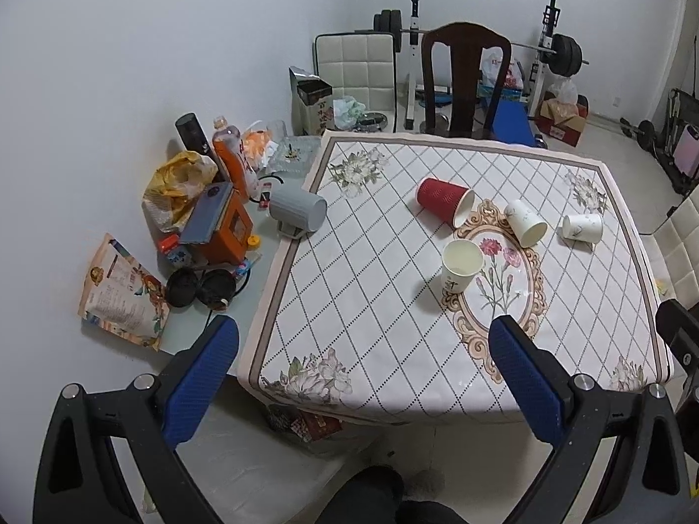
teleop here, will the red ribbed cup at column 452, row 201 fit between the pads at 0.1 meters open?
Yes
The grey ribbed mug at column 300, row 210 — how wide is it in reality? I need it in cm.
~12.4 centimeters
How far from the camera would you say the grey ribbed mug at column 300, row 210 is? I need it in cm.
~61.5 centimeters
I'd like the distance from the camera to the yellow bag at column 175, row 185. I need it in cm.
~55.6 centimeters
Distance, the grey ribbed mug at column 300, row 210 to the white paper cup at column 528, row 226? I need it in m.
~0.472 meters
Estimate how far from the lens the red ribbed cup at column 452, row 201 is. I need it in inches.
~23.6 inches
